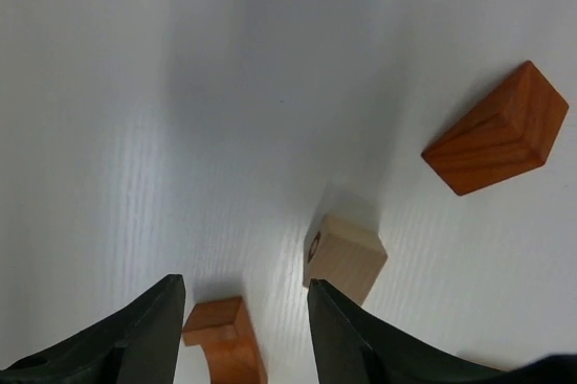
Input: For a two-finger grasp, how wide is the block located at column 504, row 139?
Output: 1.4in
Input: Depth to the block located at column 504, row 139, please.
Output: 6.5in
